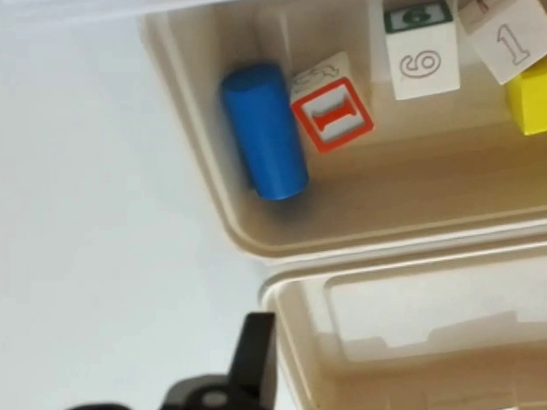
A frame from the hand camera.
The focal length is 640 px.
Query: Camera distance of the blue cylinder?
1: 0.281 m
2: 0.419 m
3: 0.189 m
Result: 1
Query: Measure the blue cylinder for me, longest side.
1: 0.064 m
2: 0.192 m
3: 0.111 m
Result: 1
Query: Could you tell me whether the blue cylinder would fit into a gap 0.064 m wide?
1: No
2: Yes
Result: 2
